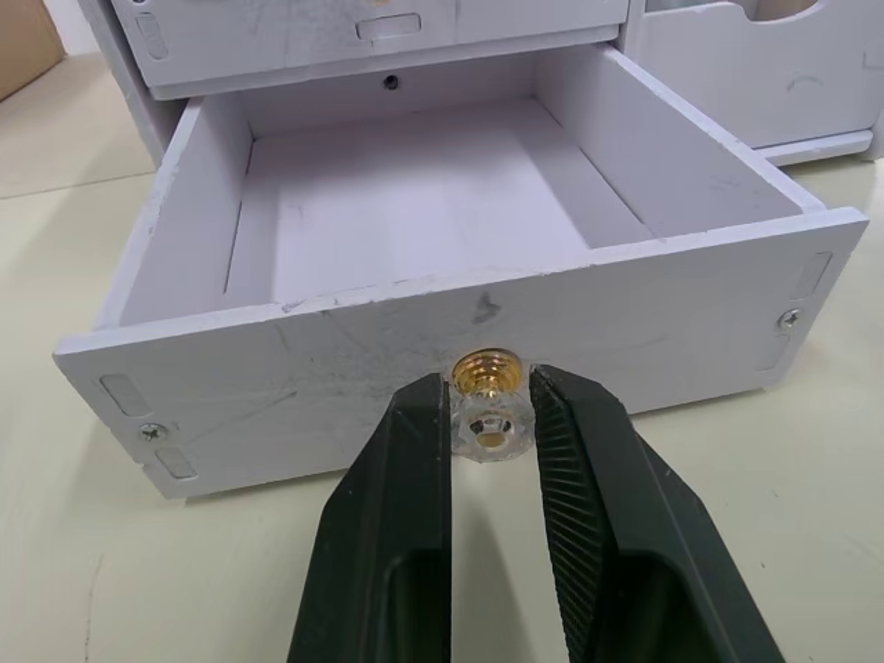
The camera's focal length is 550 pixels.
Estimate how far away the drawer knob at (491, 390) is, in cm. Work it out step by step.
True span ≈ 2.2 cm
Opposite edges: (490, 348), (493, 461)
Span in pixels = √((493 - 490)² + (461 - 348)²) = 113 px
Depth = focal length × true span / span in pixels = 550 × 2.2 / 113 = 10.7 cm
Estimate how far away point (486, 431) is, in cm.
10.0
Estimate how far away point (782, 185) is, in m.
0.11
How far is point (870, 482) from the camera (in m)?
0.11
